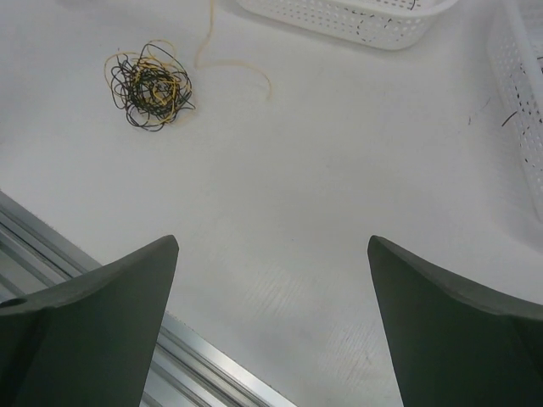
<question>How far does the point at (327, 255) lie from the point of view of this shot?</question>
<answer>Looks like 39.3 centimeters.</answer>
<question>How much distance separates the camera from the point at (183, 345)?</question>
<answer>Somewhere near 37.4 centimeters.</answer>
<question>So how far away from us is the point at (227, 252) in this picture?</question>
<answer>About 40.3 centimeters from the camera.</answer>
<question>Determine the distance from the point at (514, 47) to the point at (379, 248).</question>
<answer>That's roughly 38.3 centimeters.</answer>
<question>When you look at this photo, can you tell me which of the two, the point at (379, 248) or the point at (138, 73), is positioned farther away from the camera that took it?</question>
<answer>The point at (138, 73) is farther.</answer>
